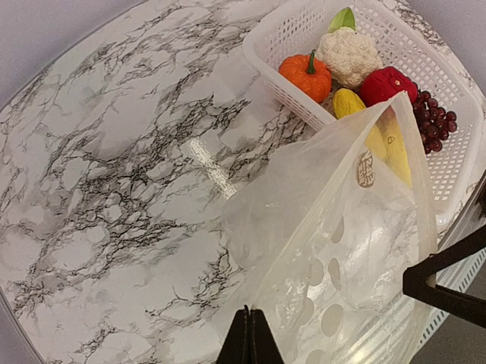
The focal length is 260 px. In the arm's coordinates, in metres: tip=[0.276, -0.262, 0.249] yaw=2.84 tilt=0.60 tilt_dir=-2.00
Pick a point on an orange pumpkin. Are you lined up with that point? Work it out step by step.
Orange pumpkin: pixel (309, 73)
Going straight down, the gripper lands at: (235, 258)
Error right in the picture ~ 0.101 m
Error up in the picture ~ 0.242 m
Picture right, in the arm's axes = (cos(yaw), sin(yaw)) = (cos(2.84), sin(2.84)) = (-0.955, 0.297)
Picture up, in the arm's axes = (-sin(yaw), cos(yaw)) = (-0.297, -0.955)
Move = error right * picture right + error up * picture up = 0.101 * (-0.955, 0.297) + 0.242 * (-0.297, -0.955) = (-0.168, -0.201) m
New position = tip + move = (0.276, -0.262) + (-0.168, -0.201) = (0.108, -0.463) m
Distance to move = sqrt((-0.168)**2 + (-0.201)**2) = 0.262 m
Lined up (within 0.02 m)? 0.262 >= 0.02, so no
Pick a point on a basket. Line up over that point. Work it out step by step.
Basket: pixel (291, 30)
Going straight down, the gripper lands at: (235, 258)
Error right in the picture ~ 0.081 m
Error up in the picture ~ 0.314 m
Picture right, in the arm's axes = (cos(yaw), sin(yaw)) = (cos(2.84), sin(2.84)) = (-0.955, 0.297)
Picture up, in the arm's axes = (-sin(yaw), cos(yaw)) = (-0.297, -0.955)
Move = error right * picture right + error up * picture up = 0.081 * (-0.955, 0.297) + 0.314 * (-0.297, -0.955) = (-0.171, -0.276) m
New position = tip + move = (0.276, -0.262) + (-0.171, -0.276) = (0.105, -0.538) m
Distance to move = sqrt((-0.171)**2 + (-0.276)**2) = 0.325 m
Lined up before moving (within 0.02 m)? 0.325 >= 0.02, so no
